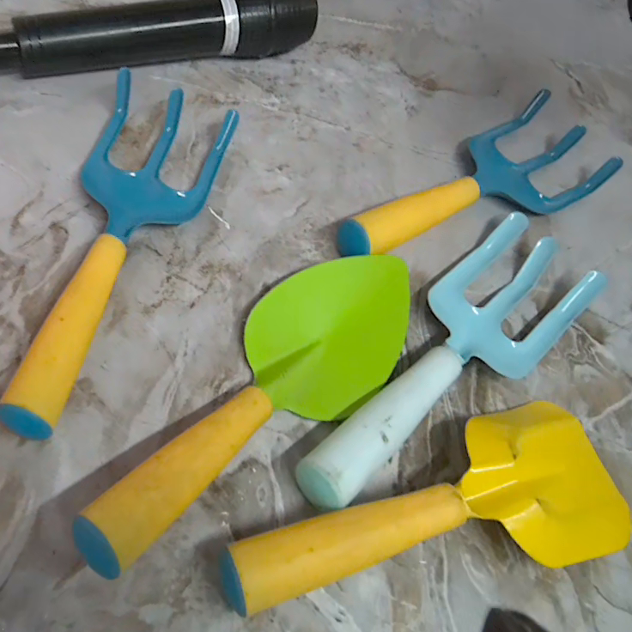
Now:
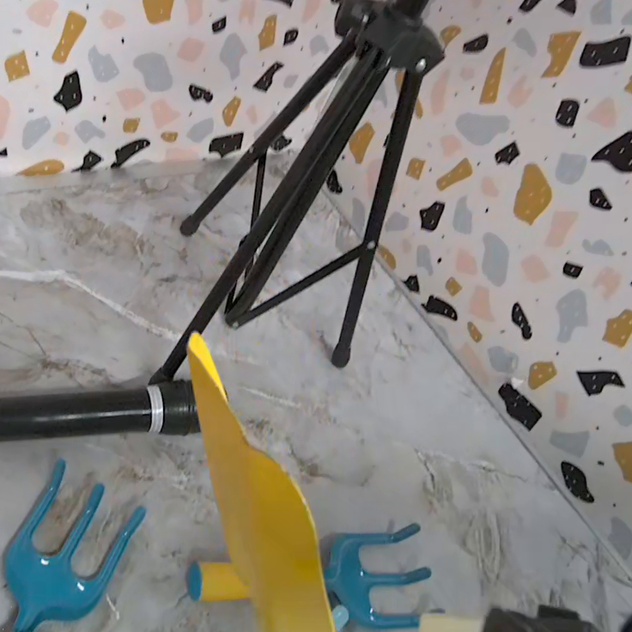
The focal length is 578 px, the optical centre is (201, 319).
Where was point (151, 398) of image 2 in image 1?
[222, 3]
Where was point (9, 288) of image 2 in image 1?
out of view
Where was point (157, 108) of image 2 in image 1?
out of view
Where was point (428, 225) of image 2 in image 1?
out of view
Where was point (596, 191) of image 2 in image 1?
out of view
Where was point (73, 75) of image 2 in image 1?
out of view
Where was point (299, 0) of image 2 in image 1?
out of view
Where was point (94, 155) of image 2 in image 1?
out of view
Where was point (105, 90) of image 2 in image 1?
out of view
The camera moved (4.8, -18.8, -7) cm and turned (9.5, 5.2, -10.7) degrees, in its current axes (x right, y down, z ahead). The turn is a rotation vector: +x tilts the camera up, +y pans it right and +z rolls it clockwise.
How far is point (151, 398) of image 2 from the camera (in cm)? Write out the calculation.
Same point in image 1: (222, 3)
Lens distortion: small, but non-square pixels can throw off triangulation
Depth by eye ≈ 46.7 cm
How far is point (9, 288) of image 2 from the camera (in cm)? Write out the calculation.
Same point in image 1: out of view, so can't triangulate
Depth by eye ≈ 53.1 cm
